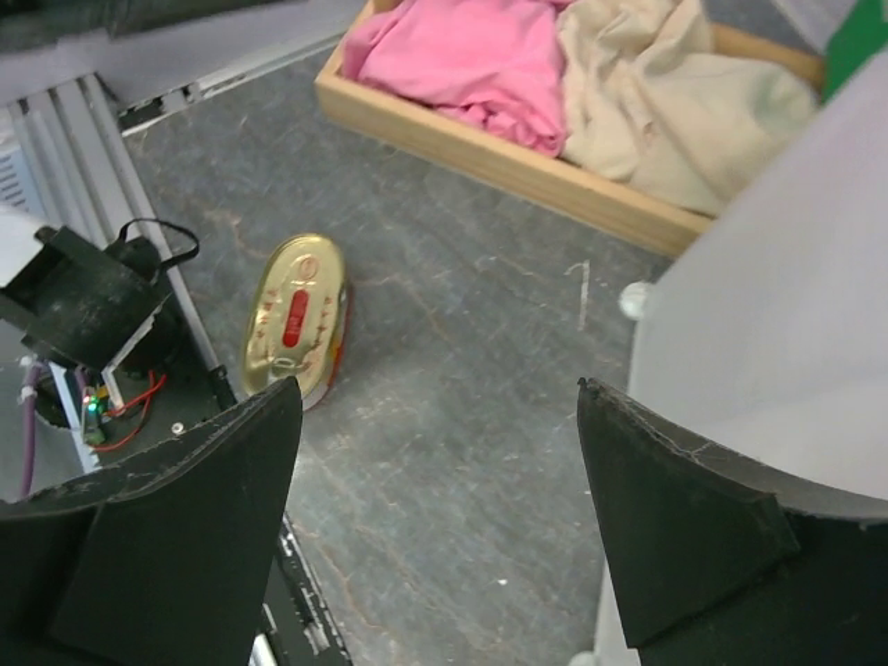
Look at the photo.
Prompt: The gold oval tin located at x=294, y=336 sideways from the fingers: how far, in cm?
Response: Left: 12 centimetres.

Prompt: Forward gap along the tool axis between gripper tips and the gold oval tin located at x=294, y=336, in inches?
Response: Approx. 7 inches.

